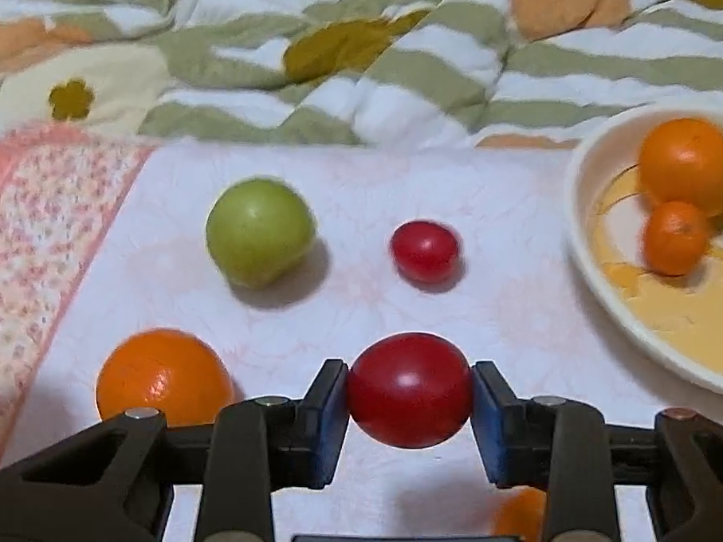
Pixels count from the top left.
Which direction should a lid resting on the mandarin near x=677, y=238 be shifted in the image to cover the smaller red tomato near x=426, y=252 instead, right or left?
left
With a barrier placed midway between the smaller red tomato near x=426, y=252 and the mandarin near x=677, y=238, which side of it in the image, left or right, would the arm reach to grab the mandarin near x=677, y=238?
right
